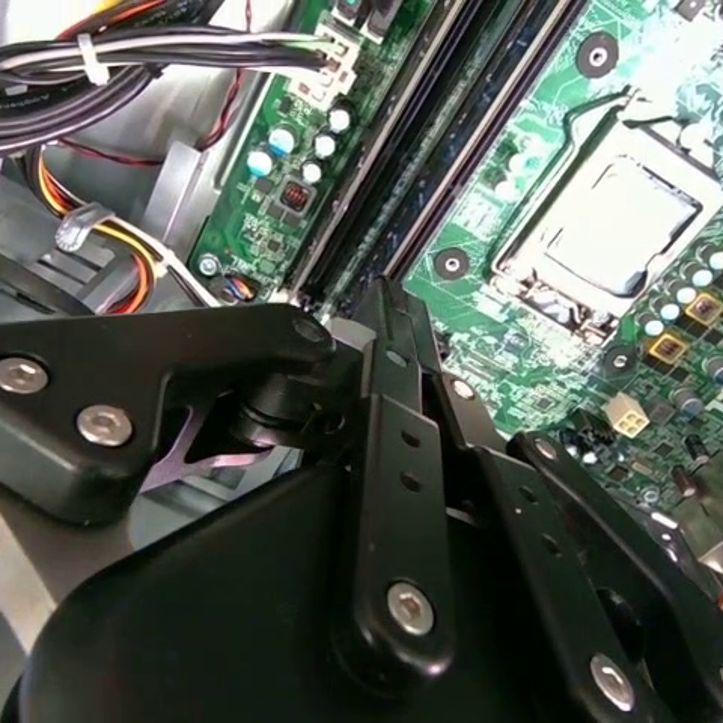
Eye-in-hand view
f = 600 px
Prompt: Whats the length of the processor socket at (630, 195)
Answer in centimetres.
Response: 7.2 centimetres

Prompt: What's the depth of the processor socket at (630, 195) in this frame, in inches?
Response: 7.4 inches

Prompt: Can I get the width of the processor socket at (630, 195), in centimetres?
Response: 5.2 centimetres

